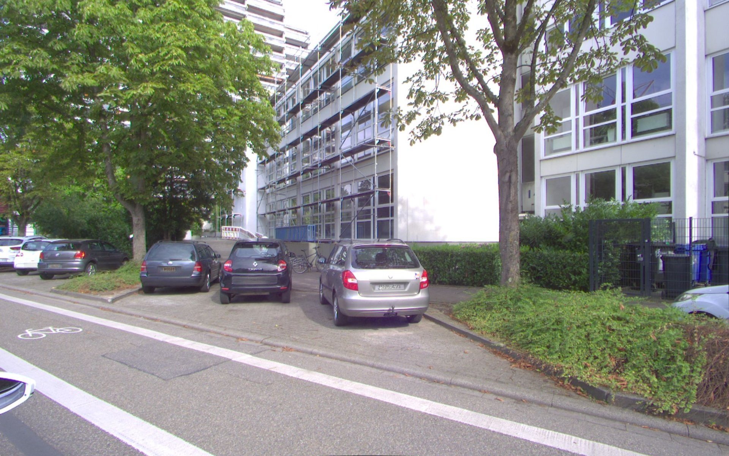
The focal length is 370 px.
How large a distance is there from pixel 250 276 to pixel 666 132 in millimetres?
15170

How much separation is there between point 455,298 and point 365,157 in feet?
34.1

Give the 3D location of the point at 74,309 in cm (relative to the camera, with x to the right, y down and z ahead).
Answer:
(-634, 157, 814)

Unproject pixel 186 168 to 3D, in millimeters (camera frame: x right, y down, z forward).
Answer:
(-8795, -3133, 18325)

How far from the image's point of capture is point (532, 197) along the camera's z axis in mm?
18716

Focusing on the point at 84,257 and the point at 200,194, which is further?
the point at 200,194

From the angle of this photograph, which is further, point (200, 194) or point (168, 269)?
point (200, 194)

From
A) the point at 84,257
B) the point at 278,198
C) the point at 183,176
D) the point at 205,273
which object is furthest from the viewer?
the point at 278,198

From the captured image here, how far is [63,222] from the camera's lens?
89.7ft

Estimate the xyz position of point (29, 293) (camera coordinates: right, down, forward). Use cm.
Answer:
(-953, 159, 1059)

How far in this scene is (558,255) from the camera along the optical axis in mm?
10088

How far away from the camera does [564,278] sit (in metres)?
9.96

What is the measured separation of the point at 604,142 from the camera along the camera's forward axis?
1633 cm

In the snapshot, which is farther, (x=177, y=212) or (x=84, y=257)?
(x=177, y=212)

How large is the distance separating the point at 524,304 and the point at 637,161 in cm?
1162

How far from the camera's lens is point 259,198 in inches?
1209

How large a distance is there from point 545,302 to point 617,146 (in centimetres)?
1156

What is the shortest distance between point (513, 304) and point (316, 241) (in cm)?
1690

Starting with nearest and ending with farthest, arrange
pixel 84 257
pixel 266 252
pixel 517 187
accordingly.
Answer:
1. pixel 517 187
2. pixel 266 252
3. pixel 84 257

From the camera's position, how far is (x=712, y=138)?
44.2 ft

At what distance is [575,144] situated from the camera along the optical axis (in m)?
16.1

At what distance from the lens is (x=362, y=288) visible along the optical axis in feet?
19.7

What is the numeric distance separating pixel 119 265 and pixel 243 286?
35.9 feet
